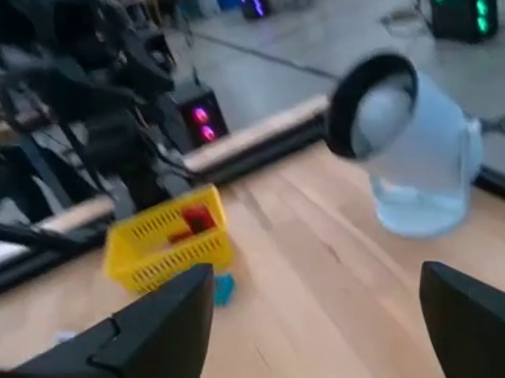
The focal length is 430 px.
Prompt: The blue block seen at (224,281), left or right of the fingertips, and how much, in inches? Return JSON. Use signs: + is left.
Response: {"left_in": 3.0}

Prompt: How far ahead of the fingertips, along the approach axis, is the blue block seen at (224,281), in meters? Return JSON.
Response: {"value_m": 0.325}

